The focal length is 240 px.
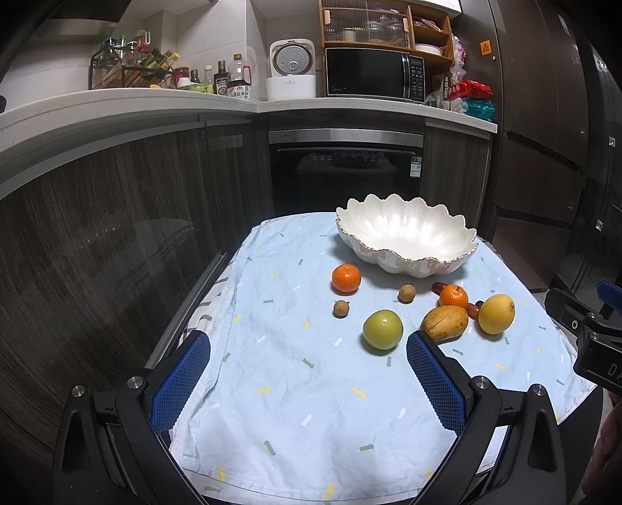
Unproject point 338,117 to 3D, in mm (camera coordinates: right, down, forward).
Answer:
(109, -527, 740)

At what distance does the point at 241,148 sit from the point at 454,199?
2.839 feet

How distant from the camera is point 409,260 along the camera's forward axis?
0.33 m

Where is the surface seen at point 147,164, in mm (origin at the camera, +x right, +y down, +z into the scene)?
(-250, -154, 286)

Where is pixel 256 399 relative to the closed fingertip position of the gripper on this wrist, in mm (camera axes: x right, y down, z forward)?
(-54, 107, 87)

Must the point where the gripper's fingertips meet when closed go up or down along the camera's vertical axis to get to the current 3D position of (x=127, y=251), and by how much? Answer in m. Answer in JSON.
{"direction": "up", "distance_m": 0.052}

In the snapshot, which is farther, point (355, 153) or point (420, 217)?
point (355, 153)

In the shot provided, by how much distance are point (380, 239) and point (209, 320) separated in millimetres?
373

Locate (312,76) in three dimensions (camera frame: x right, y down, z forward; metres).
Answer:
(0.019, -0.863, 0.851)

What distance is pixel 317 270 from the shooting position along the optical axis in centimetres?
41.1

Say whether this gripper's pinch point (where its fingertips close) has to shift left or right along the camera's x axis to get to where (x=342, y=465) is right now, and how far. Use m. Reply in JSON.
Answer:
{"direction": "right", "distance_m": 0.031}

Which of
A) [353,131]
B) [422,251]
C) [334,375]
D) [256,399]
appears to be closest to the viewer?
[256,399]

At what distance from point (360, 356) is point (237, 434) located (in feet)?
0.54

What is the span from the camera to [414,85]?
2.496ft

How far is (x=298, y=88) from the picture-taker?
872 mm

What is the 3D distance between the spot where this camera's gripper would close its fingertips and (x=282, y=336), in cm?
17.4

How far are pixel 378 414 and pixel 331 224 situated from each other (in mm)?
449

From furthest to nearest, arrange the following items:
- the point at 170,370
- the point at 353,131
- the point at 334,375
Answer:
the point at 353,131 → the point at 334,375 → the point at 170,370

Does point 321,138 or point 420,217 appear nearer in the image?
point 420,217

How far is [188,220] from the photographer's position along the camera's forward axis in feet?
1.40

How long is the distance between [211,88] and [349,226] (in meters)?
0.86

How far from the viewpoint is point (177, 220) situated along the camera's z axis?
0.39 m

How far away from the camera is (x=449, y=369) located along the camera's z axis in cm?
7.2

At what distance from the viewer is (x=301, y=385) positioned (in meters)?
0.23

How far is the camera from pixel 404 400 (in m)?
0.20

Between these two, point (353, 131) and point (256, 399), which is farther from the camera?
point (353, 131)

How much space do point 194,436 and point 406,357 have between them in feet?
0.82
